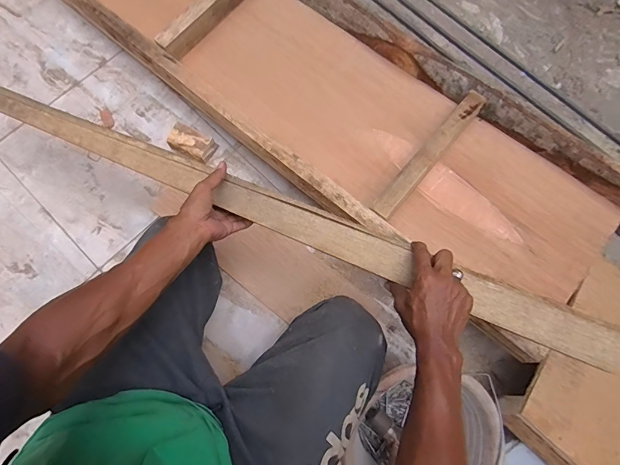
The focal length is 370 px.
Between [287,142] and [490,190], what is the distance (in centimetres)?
44.2

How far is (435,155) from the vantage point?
2.408ft

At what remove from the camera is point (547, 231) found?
2.497ft

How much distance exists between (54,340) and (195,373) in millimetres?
217

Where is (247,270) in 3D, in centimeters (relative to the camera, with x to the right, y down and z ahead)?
(-13.7, 8.3, 80.9)

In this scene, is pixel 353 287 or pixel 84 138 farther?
pixel 353 287

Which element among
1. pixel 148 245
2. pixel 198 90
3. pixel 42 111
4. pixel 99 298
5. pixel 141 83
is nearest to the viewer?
pixel 99 298

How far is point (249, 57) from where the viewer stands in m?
0.891

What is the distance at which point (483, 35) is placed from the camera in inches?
40.07

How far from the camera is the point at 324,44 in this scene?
0.909 m

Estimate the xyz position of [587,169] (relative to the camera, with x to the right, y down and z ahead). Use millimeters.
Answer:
(542, -124, 748)

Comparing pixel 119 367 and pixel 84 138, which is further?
pixel 84 138

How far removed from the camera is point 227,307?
0.780 meters

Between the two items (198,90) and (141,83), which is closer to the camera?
(198,90)

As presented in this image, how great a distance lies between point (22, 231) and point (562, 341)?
1.019 meters

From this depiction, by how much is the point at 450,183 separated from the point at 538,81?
1.525ft

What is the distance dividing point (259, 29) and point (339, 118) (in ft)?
1.053

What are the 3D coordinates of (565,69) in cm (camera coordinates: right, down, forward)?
(67.0, -42.7, 100.1)

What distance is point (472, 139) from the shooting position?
0.821 metres

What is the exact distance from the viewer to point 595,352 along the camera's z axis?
485mm

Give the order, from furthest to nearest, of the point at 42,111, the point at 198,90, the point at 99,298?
the point at 198,90, the point at 42,111, the point at 99,298

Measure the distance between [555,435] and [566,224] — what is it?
39.1cm

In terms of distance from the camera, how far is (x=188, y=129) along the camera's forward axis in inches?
33.18
